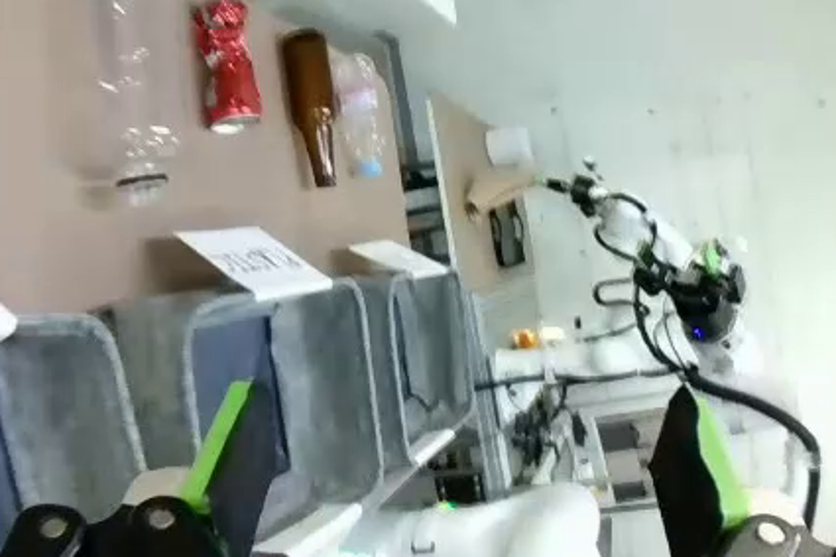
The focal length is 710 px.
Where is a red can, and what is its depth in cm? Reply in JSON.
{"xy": [231, 95], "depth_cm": 66.8}
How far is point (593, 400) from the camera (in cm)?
247.4
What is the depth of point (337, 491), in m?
0.69
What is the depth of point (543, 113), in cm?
310.2
